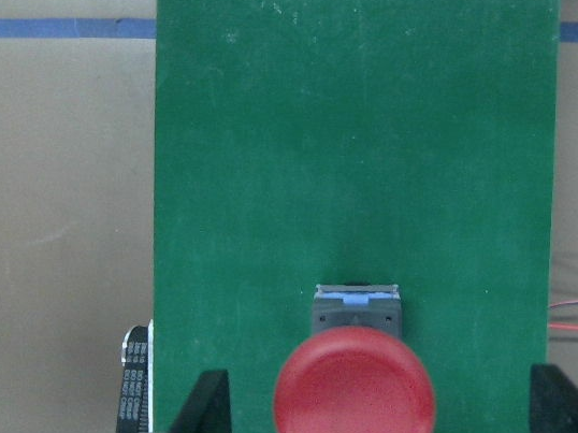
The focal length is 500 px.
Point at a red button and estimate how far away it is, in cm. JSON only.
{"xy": [355, 397], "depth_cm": 15.2}
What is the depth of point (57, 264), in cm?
26.9
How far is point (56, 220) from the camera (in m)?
0.27
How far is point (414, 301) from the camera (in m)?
0.18
